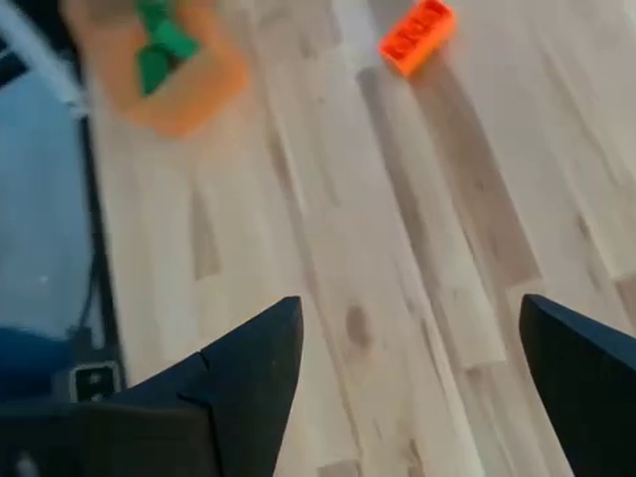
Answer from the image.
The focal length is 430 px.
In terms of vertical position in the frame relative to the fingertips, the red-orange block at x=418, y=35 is further up.
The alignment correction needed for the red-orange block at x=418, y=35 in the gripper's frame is 3 centimetres to the right and 9 centimetres up.
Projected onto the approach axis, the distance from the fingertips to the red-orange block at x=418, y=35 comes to 31 centimetres.
